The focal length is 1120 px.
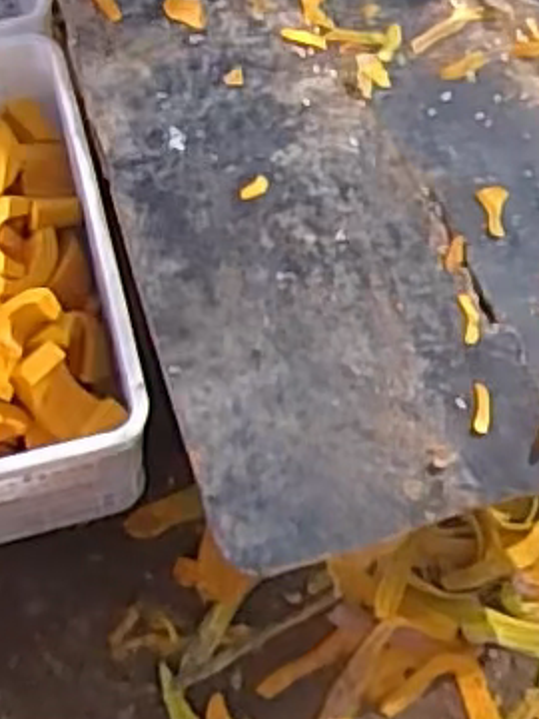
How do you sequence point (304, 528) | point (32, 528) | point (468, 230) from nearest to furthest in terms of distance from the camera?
point (304, 528), point (468, 230), point (32, 528)

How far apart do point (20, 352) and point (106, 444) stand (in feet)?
0.504

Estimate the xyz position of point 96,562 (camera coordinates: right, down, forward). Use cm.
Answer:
(-20.7, 23.9, 137.9)

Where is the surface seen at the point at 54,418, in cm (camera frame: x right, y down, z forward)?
(-23.2, 6.2, 122.7)

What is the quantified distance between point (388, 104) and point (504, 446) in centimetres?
41.3

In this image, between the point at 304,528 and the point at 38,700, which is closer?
the point at 304,528

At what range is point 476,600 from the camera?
138.1 cm

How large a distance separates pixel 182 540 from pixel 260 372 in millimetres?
327

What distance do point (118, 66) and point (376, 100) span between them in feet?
0.989

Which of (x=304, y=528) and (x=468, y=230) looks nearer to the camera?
(x=304, y=528)

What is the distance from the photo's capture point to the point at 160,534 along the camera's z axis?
139.2 cm

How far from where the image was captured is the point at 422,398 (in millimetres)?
1173

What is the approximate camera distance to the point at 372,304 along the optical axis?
1.196m

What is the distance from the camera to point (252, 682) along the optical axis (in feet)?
4.441

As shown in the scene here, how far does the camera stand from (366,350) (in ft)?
3.872

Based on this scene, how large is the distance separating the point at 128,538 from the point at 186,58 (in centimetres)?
57.9

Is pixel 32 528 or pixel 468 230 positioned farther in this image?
pixel 32 528

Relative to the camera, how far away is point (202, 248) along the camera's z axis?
1194mm

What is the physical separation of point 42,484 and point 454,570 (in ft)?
1.680

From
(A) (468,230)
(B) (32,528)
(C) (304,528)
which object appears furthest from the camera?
(B) (32,528)

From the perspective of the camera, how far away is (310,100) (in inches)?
50.12

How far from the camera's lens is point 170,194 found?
3.982ft

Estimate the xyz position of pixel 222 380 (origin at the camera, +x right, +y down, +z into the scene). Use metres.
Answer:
(-0.048, 0.020, 1.152)
